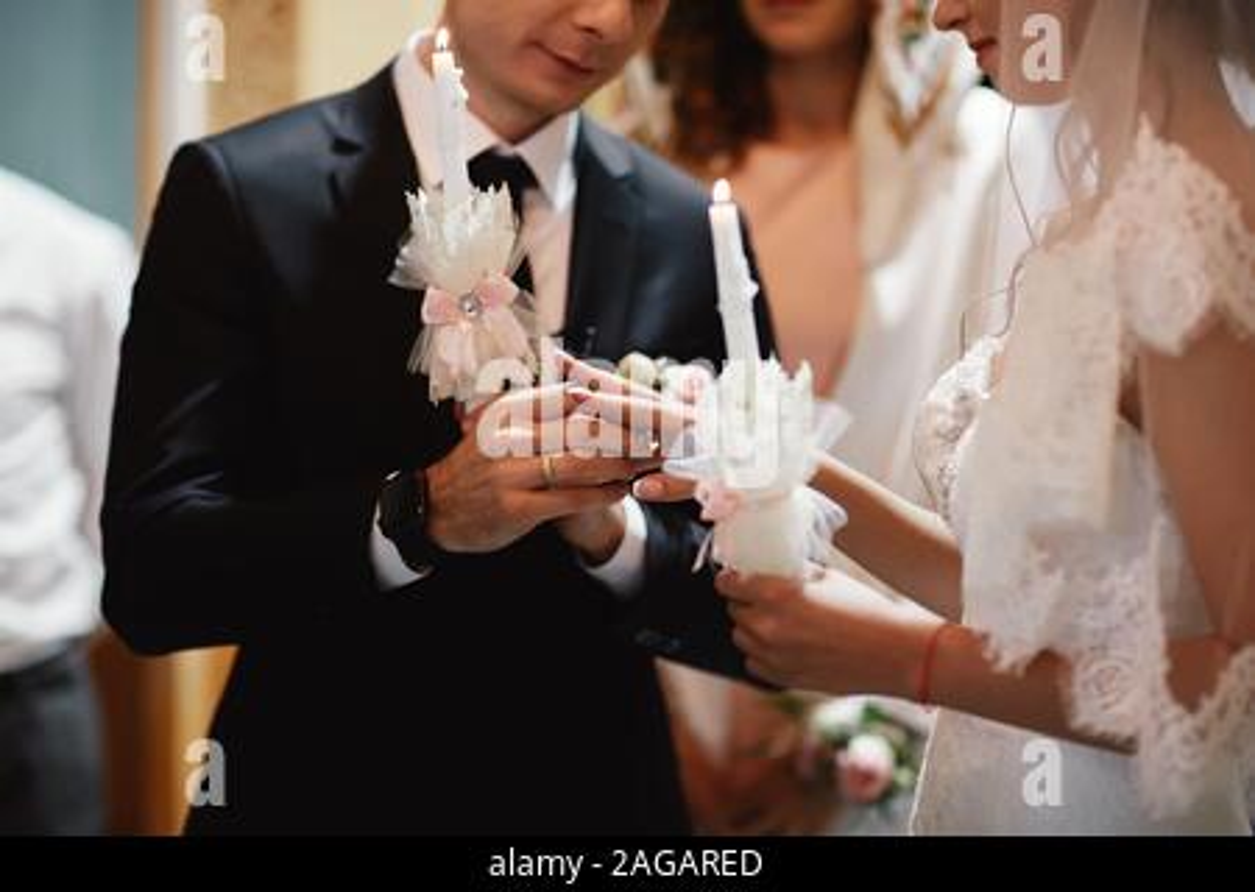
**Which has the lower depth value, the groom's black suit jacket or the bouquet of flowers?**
groom's black suit jacket

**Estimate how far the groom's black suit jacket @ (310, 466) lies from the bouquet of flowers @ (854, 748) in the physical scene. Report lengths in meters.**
0.82

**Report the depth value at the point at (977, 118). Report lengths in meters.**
2.65

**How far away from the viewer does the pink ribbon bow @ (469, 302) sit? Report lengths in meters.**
1.71

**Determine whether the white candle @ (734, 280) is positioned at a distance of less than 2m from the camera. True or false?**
True.

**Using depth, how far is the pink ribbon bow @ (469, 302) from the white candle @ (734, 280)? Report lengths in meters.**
0.21

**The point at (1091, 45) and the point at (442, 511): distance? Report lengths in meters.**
0.49

